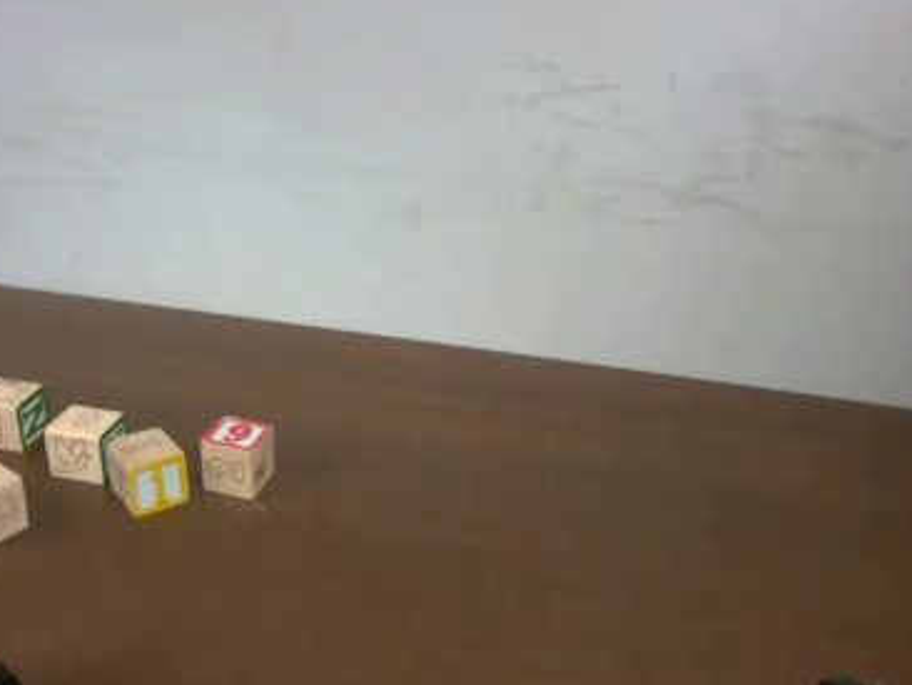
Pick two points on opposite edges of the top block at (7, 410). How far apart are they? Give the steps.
Actual size ≈ 3.9 cm
Opposite edges: (7, 379), (7, 449)
Size in pixels = 449 − 379 = 70 px
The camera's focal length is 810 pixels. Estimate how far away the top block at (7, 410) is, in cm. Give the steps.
Depth = focal length × actual size ÷ size in pixels = 810 × 3.9 ÷ 70 = 45.1 cm
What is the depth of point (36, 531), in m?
0.39
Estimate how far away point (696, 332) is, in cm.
60.3
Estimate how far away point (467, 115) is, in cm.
55.3
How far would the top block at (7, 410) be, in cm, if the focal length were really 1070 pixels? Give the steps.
Depth = focal length × actual size ÷ size in pixels = 1070 × 3.9 ÷ 70 = 59.6 cm
